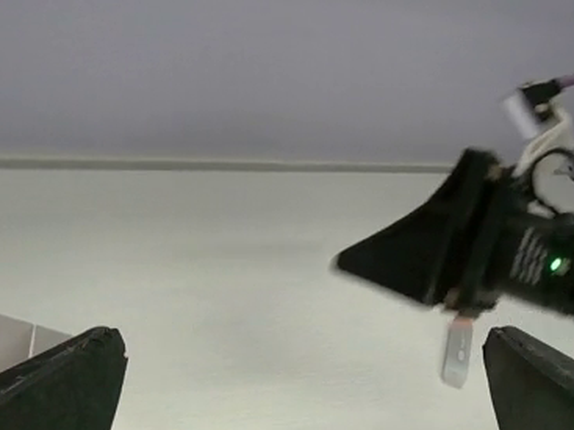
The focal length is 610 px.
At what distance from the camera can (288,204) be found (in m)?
0.746

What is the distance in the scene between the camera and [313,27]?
2.420ft

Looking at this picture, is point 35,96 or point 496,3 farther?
point 496,3

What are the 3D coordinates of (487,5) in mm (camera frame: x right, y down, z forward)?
(256, -266, 789)

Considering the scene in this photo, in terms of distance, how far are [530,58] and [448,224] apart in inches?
23.96

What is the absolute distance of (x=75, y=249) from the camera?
1.997 ft

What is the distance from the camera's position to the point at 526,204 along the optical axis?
0.362 m

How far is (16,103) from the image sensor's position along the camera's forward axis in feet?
2.270

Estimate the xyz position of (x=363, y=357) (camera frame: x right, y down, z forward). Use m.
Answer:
(0.075, 0.139, 0.584)

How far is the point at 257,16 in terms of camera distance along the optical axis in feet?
2.328

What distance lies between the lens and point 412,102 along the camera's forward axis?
85.3 centimetres

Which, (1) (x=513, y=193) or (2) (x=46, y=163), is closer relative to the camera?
(1) (x=513, y=193)

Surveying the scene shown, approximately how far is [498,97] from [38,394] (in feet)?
2.906

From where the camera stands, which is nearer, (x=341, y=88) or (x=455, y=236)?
(x=455, y=236)

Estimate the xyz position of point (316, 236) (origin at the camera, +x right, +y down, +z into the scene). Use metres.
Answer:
(0.035, 0.026, 0.709)

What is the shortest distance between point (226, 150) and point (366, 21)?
0.237 metres

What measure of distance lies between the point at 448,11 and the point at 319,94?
18.9 centimetres

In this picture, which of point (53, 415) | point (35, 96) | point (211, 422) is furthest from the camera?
point (35, 96)

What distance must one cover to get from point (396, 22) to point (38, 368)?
725mm

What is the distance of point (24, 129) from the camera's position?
71.2 centimetres

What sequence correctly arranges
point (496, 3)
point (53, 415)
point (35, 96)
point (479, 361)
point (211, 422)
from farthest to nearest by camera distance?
point (496, 3) > point (35, 96) > point (479, 361) > point (211, 422) > point (53, 415)

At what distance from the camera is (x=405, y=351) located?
0.603 m

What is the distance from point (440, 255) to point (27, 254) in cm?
40.7
